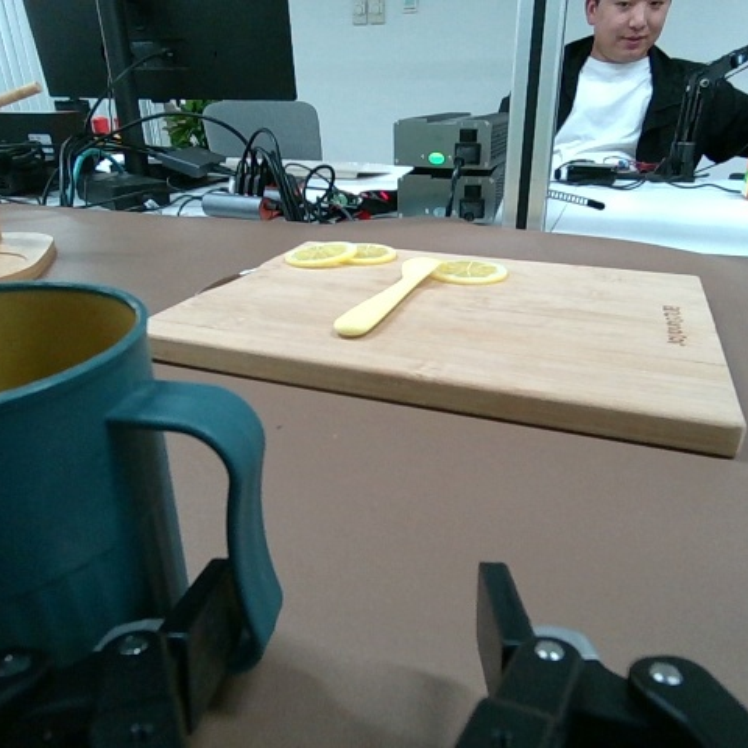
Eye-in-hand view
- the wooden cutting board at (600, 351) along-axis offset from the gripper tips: 6.6 in
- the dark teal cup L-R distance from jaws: left by 2.1 in
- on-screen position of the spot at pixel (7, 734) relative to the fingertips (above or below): below
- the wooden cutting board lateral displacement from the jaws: right by 4.7 in
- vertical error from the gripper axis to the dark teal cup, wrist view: up by 1.5 in
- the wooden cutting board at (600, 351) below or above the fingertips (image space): above
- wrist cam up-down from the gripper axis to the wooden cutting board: up by 2.5 in
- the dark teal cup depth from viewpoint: 4.3 in
